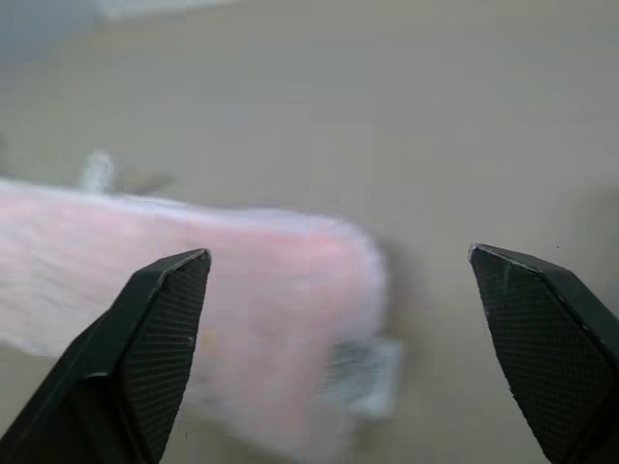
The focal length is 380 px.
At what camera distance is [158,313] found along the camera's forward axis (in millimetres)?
70

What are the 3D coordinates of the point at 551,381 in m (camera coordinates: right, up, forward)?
(0.045, -0.028, 0.069)

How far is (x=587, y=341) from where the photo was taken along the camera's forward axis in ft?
0.200

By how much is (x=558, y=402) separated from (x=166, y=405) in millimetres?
72

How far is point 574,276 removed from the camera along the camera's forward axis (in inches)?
2.85

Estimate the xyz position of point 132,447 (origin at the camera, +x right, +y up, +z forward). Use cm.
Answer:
(-2.8, -3.6, 6.2)

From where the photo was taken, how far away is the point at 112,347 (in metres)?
0.060

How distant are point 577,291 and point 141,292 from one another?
8.0cm

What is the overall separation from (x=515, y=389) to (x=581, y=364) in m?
0.022

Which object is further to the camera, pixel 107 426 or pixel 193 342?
pixel 193 342

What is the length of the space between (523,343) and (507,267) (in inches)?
0.65

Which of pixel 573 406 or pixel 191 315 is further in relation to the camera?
pixel 191 315

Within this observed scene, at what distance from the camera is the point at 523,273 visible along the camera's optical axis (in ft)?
0.257

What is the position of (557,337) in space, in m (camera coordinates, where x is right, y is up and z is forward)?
(0.045, -0.019, 0.068)

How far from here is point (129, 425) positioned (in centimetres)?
6.1

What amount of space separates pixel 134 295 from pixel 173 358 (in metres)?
0.016

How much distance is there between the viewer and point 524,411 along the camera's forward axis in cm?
7.7

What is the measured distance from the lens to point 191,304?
0.089m

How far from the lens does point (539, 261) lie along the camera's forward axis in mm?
80

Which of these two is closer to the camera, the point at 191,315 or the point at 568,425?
the point at 568,425
